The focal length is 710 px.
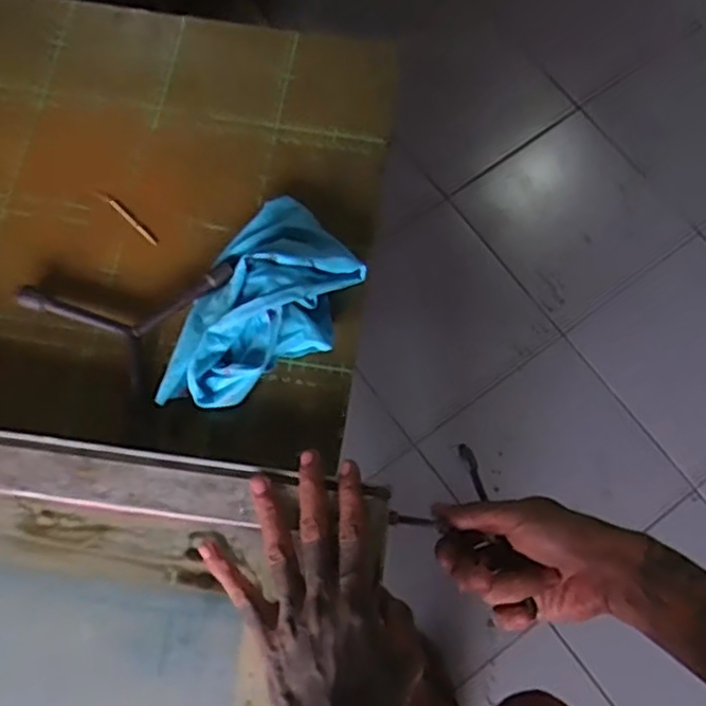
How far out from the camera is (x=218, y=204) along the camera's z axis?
0.572 meters

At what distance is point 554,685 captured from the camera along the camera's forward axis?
1289 millimetres

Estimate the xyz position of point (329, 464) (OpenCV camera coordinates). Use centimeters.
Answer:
(-1.7, 8.2, 53.0)

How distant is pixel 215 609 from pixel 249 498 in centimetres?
7.8

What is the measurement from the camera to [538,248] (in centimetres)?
159.5

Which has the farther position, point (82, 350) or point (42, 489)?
point (82, 350)

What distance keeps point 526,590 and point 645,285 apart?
1.172 meters

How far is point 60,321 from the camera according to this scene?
53.5 cm

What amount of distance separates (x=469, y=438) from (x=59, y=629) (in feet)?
3.218

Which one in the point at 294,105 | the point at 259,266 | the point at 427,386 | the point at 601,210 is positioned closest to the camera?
the point at 259,266

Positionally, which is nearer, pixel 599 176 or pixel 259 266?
pixel 259 266

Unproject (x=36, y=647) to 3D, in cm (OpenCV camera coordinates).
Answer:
(-21.1, 19.6, 47.9)

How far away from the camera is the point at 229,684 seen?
47.3 cm

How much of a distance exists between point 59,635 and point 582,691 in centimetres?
107.6

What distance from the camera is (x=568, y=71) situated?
5.129ft

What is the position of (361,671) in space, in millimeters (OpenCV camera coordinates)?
(5, 192, 433)

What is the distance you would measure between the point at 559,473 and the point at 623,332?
0.375 metres

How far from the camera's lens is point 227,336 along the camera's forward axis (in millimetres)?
520

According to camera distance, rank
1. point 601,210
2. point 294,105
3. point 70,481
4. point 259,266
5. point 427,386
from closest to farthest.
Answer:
point 70,481, point 259,266, point 294,105, point 427,386, point 601,210

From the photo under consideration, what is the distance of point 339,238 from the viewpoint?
55.2 centimetres

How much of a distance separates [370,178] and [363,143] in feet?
0.109

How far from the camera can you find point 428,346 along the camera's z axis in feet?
4.459

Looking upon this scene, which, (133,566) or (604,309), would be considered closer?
(133,566)
